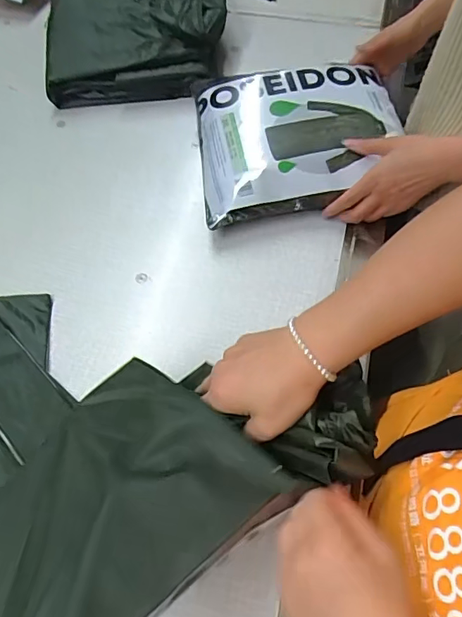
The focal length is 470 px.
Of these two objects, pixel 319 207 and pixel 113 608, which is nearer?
pixel 113 608

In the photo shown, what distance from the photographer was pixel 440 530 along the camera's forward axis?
0.320 m

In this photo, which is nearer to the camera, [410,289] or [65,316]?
[410,289]

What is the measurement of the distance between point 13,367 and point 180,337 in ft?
0.622

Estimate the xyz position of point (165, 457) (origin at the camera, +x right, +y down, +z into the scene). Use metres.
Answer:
(-0.046, 0.105, 0.331)

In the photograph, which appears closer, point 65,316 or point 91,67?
point 65,316

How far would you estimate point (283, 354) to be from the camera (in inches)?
13.51

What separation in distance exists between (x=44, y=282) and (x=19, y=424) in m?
0.183

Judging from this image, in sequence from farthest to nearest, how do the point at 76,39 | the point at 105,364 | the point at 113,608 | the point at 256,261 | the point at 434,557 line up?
the point at 76,39, the point at 256,261, the point at 105,364, the point at 434,557, the point at 113,608

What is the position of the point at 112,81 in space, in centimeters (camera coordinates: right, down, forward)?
(-18.6, -35.5, 72.8)

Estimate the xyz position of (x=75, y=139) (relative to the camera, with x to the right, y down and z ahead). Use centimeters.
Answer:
(-23.7, -25.7, 70.7)

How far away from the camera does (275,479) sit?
330mm

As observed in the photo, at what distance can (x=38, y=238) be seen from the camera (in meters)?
0.620

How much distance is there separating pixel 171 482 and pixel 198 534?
3.9 cm

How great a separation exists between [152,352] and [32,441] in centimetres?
15.2

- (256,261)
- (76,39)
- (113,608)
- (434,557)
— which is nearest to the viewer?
(113,608)

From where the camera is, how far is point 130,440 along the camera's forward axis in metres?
0.349

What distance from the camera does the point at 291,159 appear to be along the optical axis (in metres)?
0.575

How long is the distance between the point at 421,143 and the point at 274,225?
194 mm

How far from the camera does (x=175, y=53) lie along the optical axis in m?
0.722

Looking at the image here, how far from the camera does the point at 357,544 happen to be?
28.8 cm

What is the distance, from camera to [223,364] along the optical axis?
14.39 inches

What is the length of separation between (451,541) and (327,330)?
0.161 meters
